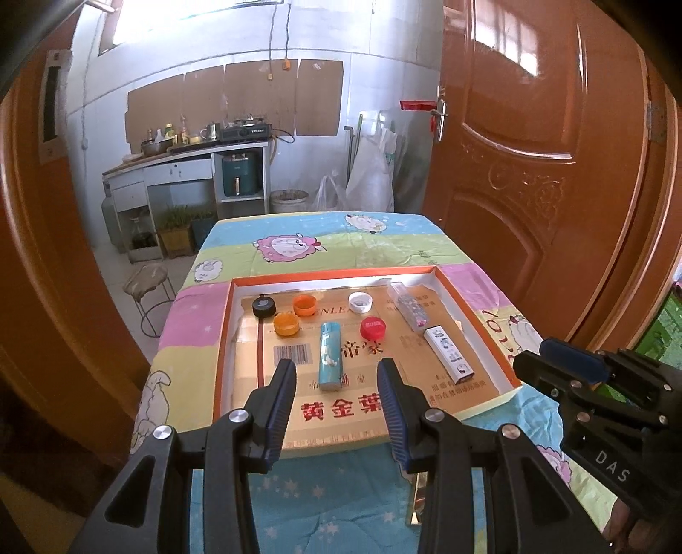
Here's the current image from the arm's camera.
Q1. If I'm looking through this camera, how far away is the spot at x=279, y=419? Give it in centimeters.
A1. ~8.3 cm

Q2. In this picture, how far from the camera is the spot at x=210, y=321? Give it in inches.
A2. ~12.0 in

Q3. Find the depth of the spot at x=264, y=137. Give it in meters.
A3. ~1.272 m

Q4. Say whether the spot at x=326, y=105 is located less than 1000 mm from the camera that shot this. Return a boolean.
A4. False

